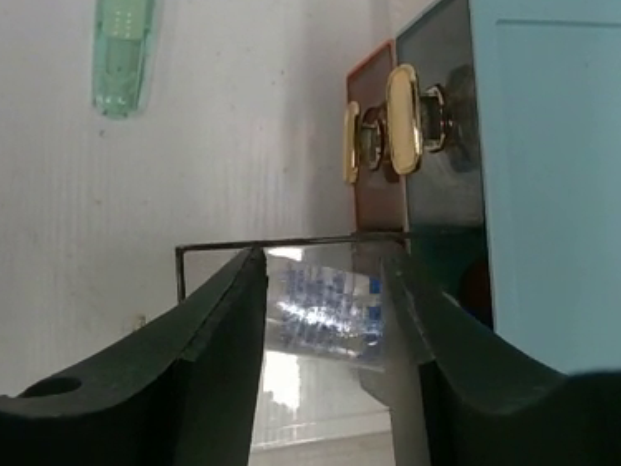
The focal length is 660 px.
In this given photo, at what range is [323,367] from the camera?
0.341m

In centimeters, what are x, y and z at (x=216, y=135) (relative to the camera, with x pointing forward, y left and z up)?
(32.8, 4.7, 4.9)

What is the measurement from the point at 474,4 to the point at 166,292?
0.655 feet

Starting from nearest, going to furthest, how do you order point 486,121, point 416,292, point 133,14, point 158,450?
point 158,450 → point 416,292 → point 486,121 → point 133,14

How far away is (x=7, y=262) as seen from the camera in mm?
307

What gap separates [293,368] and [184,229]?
89mm

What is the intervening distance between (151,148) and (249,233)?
0.207 ft

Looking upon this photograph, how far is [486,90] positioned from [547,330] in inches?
3.10

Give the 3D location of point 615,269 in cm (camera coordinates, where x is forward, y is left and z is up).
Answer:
(21.3, -10.1, -1.2)

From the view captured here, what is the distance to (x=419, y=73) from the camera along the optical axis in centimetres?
24.5

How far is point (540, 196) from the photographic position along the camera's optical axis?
20.7 centimetres

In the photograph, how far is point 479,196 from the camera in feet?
0.675

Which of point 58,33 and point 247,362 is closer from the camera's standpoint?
point 247,362

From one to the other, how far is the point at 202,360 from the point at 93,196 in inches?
9.65

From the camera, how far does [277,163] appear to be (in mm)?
335

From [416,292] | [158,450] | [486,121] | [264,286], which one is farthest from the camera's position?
[486,121]

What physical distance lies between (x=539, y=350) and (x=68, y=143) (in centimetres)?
22.9

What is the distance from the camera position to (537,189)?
0.207 metres

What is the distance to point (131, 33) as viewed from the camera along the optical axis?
307 millimetres

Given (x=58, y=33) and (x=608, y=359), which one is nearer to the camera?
(x=608, y=359)

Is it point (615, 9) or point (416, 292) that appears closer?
point (416, 292)

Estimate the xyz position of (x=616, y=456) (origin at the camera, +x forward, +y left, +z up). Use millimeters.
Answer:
(32, -15, -11)

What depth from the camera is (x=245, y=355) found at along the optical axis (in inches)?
4.48
